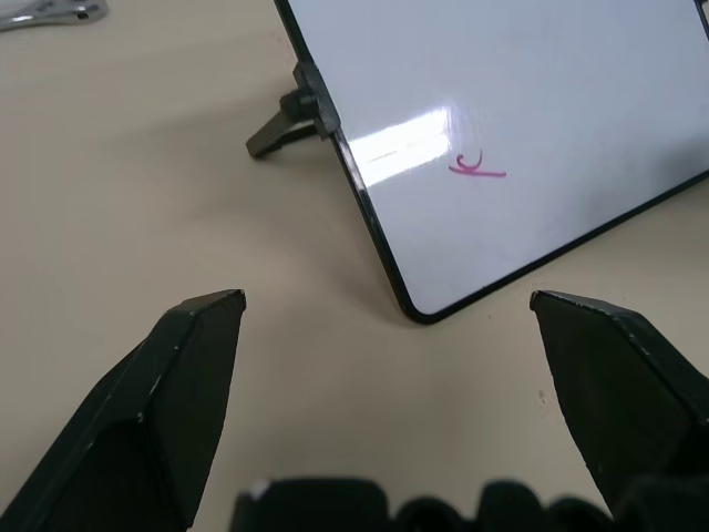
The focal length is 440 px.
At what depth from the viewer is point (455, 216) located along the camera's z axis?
203 millimetres

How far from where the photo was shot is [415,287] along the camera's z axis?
0.632ft

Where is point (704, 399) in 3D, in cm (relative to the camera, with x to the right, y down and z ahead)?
(4.9, 1.8, 6.0)

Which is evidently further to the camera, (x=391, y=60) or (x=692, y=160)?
(x=692, y=160)

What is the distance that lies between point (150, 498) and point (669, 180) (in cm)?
30.3

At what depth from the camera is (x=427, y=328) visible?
0.638 ft

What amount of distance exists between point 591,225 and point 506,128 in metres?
0.07

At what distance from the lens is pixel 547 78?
0.23 meters

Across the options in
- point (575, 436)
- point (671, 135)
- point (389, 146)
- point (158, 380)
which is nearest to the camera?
point (158, 380)

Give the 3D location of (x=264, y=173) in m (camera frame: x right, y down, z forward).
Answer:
(-0.052, -0.055, 0.253)

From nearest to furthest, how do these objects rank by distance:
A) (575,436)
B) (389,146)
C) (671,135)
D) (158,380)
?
(158,380) → (575,436) → (389,146) → (671,135)

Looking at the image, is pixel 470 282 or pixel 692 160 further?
pixel 692 160

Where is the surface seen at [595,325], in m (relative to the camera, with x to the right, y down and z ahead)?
(0.043, 0.010, 0.078)

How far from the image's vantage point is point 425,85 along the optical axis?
0.661ft

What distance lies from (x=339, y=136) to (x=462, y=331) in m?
0.10

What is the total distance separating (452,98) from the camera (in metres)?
0.21

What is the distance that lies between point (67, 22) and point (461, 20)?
332 millimetres

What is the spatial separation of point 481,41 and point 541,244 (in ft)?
0.35

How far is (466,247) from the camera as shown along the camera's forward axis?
204 millimetres

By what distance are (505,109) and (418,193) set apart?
2.71 inches

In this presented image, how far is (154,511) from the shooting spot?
0.06m

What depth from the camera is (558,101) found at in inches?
9.06

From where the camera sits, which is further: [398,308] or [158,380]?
[398,308]
